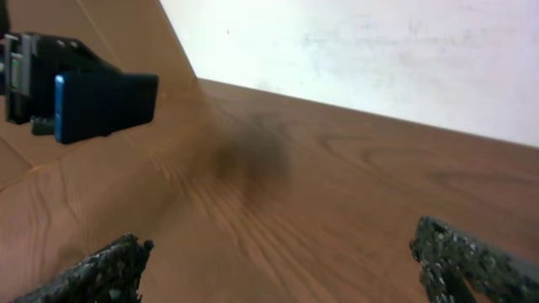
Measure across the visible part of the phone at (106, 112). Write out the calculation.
Physical span ≈ 7.4 cm
Edges: (106, 73), (106, 135)
Apparent span = 135 - 73 = 62 px
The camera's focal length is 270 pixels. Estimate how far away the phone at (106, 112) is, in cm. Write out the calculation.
Depth = focal length * physical span / apparent span = 270 * 7.4 / 62 = 32.2 cm
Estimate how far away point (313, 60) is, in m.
0.556
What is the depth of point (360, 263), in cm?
31.0
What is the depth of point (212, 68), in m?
0.924
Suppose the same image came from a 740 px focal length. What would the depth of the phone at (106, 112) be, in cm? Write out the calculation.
Depth = focal length * physical span / apparent span = 740 * 7.4 / 62 = 88.3 cm
